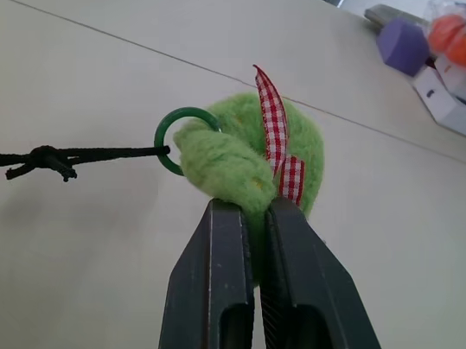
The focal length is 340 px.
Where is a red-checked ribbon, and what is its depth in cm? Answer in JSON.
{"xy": [290, 167], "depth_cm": 10.4}
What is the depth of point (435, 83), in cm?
40.7
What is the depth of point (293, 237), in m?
0.071
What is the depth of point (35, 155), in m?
0.117
